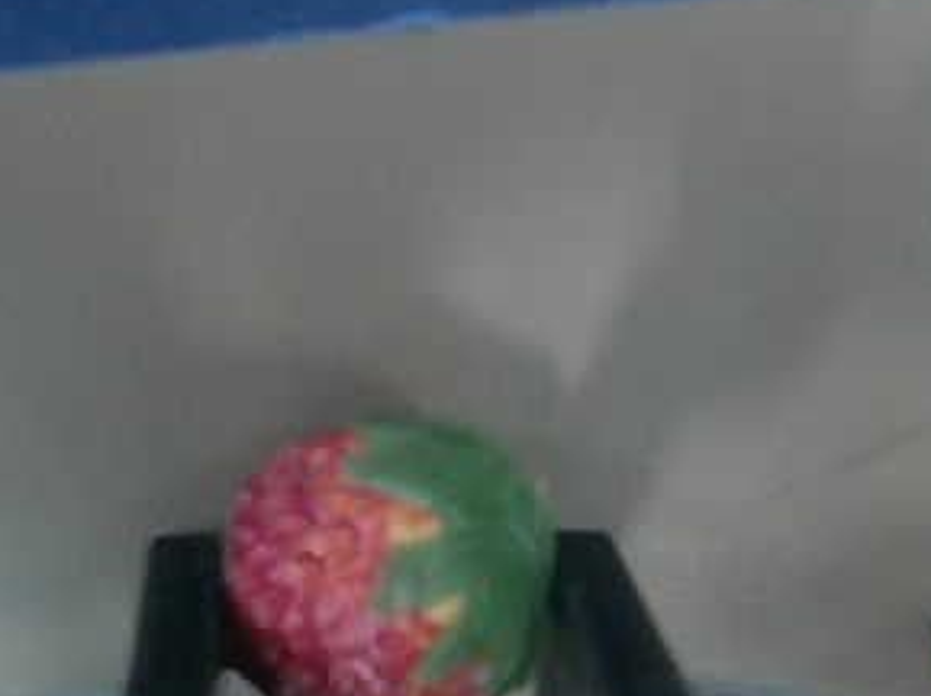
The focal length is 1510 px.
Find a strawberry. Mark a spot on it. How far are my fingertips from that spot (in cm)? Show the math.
Where the fingertips would meet: at (384, 630), depth ≈ 15.9 cm
Strawberry: at (391, 542), depth ≈ 13.4 cm
Forward = object depth − fingertip depth = 13.4 − 15.9 = -2.5 cm
Right of the fingertips ≈ -0.1 cm
Down from the fingertips ≈ -1.4 cm
Straight-line distance = √(forward² + right² + down²) = √((-2.5)² + (-0.1)² + (-1.4)²) = 2.9 cm
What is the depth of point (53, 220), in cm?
13.2
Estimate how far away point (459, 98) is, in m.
0.13
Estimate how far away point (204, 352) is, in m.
0.14
